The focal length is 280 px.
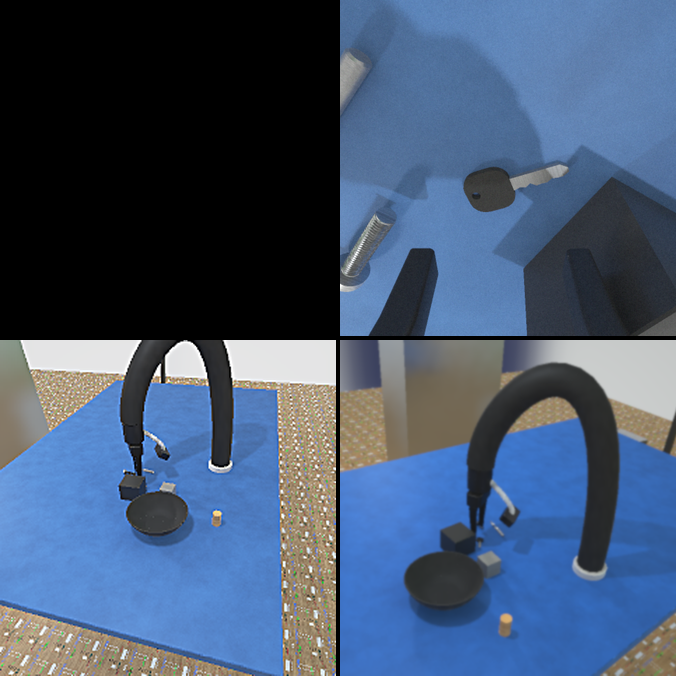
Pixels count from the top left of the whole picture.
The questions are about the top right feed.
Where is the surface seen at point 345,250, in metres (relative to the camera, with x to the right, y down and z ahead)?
(-0.088, 0.045, 0.150)

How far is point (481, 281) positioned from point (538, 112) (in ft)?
0.352

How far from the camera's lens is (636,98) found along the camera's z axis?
0.105 metres

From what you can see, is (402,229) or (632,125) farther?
(402,229)

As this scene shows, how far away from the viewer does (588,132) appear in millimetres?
113

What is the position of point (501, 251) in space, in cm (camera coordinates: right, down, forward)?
(-0.3, 4.5, 15.0)

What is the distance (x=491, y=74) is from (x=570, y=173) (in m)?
0.054

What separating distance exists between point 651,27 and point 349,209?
0.147 m

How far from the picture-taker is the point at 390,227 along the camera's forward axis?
0.125 m

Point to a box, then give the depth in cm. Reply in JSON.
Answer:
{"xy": [636, 267], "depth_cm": 9.0}

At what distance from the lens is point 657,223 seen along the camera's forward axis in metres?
0.108

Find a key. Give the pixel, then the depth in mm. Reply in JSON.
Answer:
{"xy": [505, 185], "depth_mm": 123}

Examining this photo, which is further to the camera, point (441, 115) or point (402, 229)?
point (402, 229)

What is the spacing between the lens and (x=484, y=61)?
0.323ft

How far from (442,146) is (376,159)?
0.099 ft

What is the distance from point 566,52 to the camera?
0.318 feet

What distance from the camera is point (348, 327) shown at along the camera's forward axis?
190 millimetres

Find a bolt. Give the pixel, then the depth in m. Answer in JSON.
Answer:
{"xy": [361, 253], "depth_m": 0.130}

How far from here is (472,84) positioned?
10.3 cm
